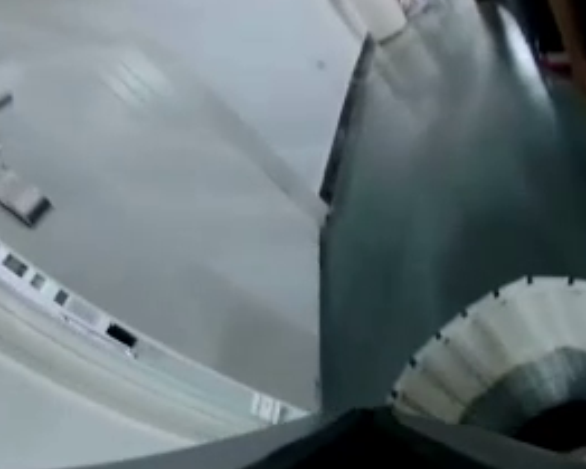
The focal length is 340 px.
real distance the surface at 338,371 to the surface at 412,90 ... 1669 mm
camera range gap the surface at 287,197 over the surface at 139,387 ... 681 mm
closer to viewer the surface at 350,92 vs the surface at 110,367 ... The surface at 110,367
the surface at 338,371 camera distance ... 935 mm
